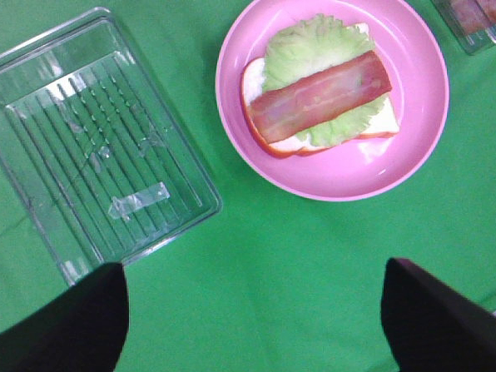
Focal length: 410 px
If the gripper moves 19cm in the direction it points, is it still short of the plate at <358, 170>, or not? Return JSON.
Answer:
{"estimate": true}
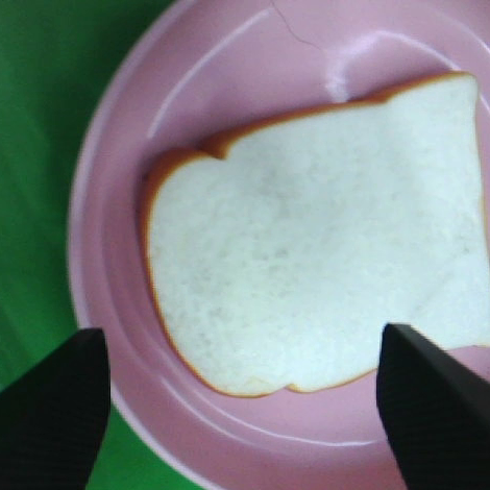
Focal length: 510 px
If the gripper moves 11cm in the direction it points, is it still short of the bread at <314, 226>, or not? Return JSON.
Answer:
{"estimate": false}
